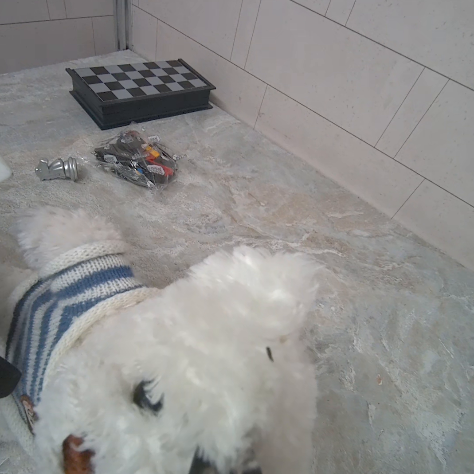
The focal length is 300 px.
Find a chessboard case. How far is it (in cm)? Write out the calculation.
Position in the image: (119, 93)
Edges: (75, 99), (215, 88)
Span in the image = √((215 − 75)² + (99 − 88)²) = 140 px
Actual span ≈ 26.2 cm
Distance from the camera = focal length × actual span / span in the image = 300 × 26.2 / 140 = 56.1 cm
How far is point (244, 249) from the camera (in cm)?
13.7
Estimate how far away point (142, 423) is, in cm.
9.9
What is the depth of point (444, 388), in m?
0.362
